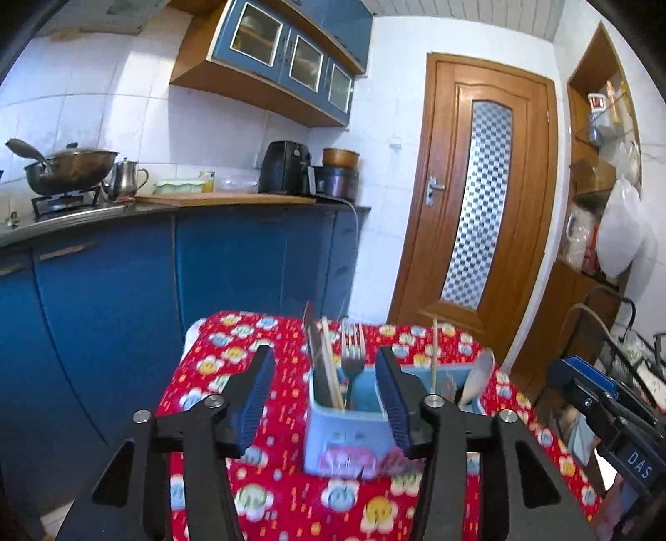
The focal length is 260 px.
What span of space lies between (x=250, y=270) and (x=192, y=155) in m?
0.659

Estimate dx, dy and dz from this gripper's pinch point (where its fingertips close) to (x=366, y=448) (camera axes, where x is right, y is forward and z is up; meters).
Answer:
(0.035, 0.062, -0.110)

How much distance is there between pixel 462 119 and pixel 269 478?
1.720 metres

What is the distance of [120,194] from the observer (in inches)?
25.65

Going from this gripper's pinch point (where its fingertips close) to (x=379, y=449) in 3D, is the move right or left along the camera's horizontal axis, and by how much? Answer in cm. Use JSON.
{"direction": "right", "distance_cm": 4.7}

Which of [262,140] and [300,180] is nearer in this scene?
[300,180]

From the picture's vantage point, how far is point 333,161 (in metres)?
1.370

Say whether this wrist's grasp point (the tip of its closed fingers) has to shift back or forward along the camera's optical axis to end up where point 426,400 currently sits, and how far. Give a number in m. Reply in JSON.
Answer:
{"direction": "back", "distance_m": 0.057}

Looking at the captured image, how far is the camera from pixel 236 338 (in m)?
0.422

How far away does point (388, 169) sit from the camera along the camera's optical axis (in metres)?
1.441

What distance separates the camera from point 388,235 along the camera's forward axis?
5.090 ft

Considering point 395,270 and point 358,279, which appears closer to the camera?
point 395,270

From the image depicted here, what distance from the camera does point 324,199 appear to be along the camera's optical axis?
1315 millimetres

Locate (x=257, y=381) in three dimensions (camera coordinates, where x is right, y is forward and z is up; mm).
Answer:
(-26, 87, -36)

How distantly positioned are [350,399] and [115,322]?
1.864 feet

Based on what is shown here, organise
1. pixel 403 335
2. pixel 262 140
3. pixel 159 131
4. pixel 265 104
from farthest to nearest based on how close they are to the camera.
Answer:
pixel 262 140 > pixel 265 104 > pixel 159 131 > pixel 403 335

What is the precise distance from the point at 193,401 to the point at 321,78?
1.501 meters

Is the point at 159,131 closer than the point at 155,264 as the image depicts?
No

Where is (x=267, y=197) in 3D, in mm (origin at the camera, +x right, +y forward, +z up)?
(-200, 803, 292)

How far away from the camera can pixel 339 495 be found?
0.622ft

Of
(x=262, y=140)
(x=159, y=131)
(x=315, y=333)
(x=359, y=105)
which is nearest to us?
(x=315, y=333)

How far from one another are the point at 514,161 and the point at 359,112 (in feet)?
3.355

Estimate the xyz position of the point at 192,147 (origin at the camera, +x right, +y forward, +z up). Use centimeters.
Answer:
(-61.6, 93.3, 62.7)

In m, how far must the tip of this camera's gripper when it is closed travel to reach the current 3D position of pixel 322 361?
0.094

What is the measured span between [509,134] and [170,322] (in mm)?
1825

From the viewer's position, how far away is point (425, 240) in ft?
4.748

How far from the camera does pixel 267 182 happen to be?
117.7 centimetres
